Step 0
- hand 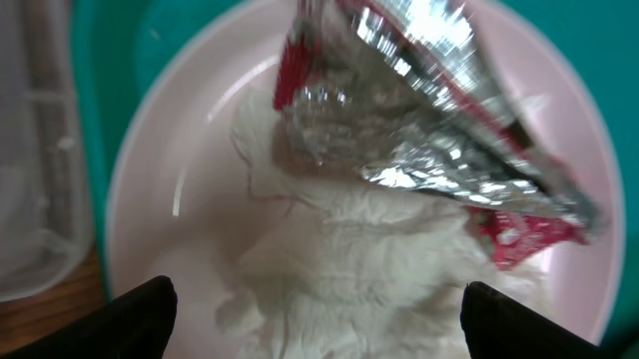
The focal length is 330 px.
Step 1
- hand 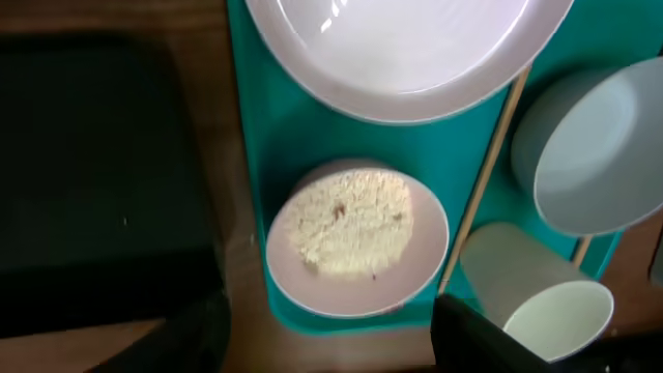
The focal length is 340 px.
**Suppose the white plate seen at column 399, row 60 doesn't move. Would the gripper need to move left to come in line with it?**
No.

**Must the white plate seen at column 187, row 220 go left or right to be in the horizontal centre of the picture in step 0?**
right

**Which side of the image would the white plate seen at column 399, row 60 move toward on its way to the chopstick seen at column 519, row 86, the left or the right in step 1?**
right

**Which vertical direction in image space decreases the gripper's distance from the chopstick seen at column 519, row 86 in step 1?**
up

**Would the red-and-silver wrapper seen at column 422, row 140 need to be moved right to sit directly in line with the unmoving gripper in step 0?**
No.

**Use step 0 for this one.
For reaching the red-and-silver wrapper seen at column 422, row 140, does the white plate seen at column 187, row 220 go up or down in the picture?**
up

